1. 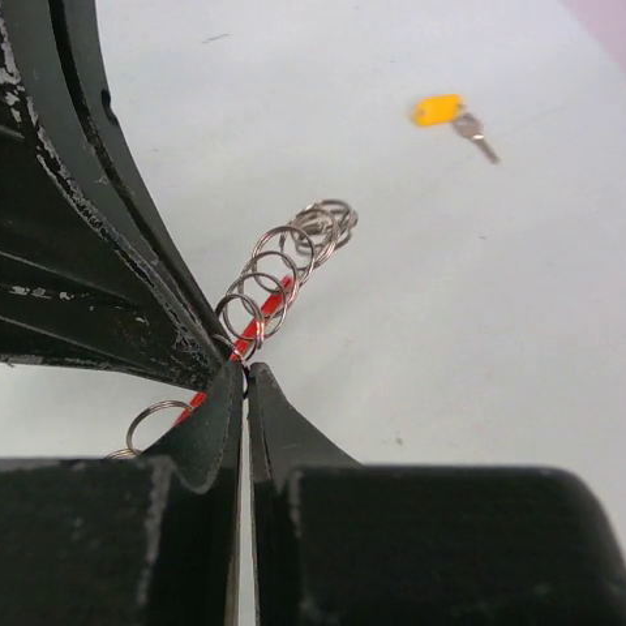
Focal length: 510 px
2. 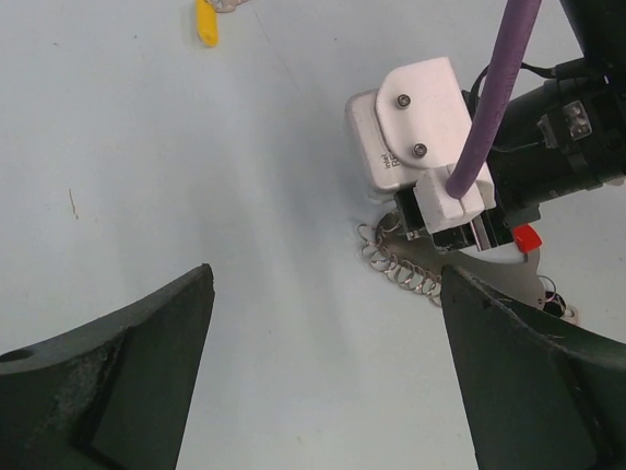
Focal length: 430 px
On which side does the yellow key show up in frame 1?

Right.

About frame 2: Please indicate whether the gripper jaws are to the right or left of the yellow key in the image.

Right.

